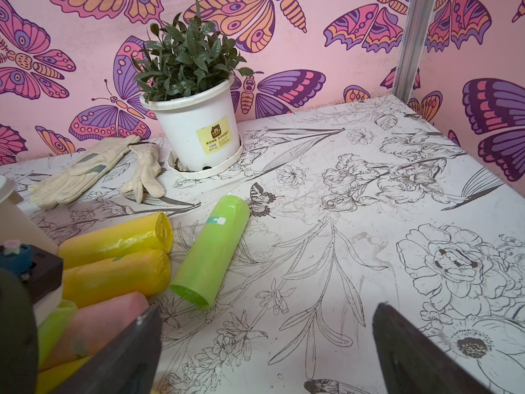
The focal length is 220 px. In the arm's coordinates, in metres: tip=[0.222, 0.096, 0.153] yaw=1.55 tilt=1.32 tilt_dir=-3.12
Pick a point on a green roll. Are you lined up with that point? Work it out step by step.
Green roll: pixel (212, 252)
Where the gripper would land if lowered straight down: below the image
Error right in the image ≈ -0.084 m
Error up in the image ≈ 0.113 m
Image right, in the arm's axes = (cos(yaw), sin(yaw)) = (cos(1.55), sin(1.55)) = (0.021, 1.000)
Image up, in the arm's axes = (-sin(yaw), cos(yaw)) = (-1.000, 0.021)
Move = error right * image right + error up * image up = -0.084 * (0.021, 1.000) + 0.113 * (-1.000, 0.021) = (-0.115, -0.082) m
New position = tip + move = (0.222, 0.096) + (-0.115, -0.082) = (0.107, 0.014) m
Distance to move = sqrt((-0.115)^2 + (-0.082)^2) = 0.141 m
Lined up (within 0.02 m)? 0.141 >= 0.02, so no
